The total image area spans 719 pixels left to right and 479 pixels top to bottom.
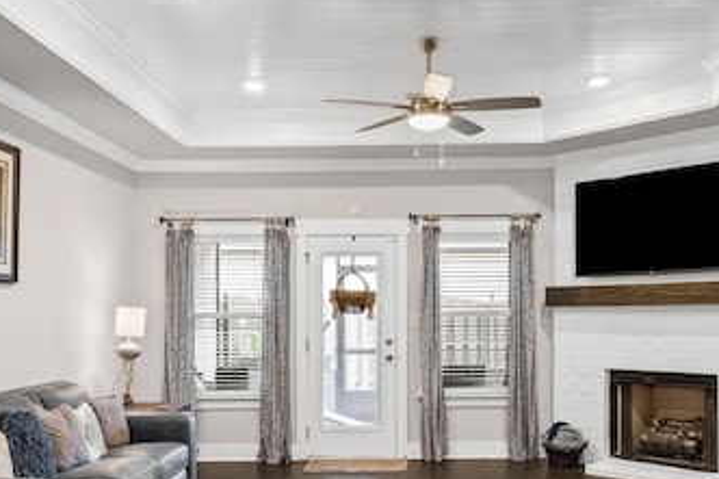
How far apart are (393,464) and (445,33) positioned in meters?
3.62

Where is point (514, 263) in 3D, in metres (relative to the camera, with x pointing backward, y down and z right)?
(-6.46, 0.22, 1.41)

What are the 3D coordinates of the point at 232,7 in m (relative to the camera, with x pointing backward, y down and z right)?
(-4.13, -1.23, -0.66)

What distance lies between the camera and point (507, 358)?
21.1ft

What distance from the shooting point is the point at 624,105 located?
548 centimetres

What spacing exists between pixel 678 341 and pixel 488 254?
1859 mm

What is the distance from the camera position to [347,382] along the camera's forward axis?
6.60 m

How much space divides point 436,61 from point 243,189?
260 cm

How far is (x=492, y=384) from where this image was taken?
258 inches

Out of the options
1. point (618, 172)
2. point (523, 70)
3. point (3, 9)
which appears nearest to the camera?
point (3, 9)

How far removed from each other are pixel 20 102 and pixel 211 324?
8.71ft

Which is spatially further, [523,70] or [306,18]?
[523,70]

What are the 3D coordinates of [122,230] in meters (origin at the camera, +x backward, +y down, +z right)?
(-6.54, -0.05, -2.03)

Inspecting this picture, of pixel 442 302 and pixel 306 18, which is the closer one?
pixel 306 18

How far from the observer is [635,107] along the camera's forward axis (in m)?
5.41

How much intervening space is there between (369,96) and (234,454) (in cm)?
339

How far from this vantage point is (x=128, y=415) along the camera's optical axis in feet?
17.0

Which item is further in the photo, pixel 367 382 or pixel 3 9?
pixel 367 382

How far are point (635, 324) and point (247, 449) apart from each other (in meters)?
3.61

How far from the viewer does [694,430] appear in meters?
5.59

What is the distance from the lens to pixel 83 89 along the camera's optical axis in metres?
4.77

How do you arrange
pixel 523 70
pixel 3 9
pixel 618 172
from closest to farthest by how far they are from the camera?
pixel 3 9, pixel 523 70, pixel 618 172

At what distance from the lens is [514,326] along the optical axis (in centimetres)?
638
